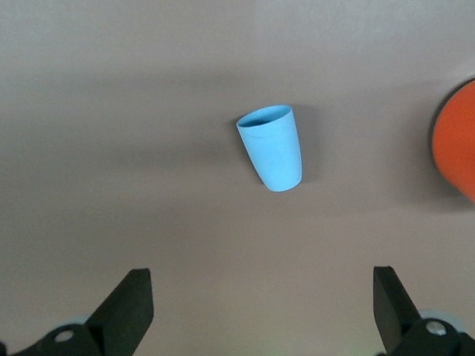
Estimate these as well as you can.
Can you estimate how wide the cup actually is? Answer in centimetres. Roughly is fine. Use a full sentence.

A gripper closing on the cup needs an opening of about 7 centimetres.

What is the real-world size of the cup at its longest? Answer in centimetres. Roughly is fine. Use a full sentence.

From one end to the other, the cup is roughly 12 centimetres.

